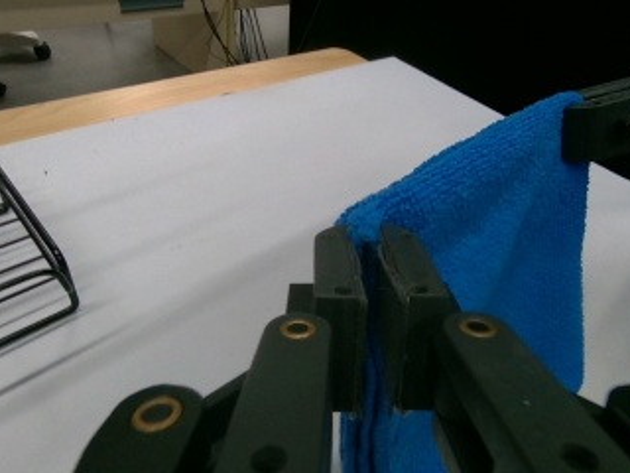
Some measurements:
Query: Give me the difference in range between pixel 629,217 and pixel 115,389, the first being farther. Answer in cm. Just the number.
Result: 17.6
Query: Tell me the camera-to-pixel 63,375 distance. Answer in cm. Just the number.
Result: 22.0
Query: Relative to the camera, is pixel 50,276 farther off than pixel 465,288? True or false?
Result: True
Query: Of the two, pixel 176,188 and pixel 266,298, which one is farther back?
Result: pixel 176,188
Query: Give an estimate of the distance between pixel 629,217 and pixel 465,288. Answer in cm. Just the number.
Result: 35.0
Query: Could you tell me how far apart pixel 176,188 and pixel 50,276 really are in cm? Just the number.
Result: 11.3
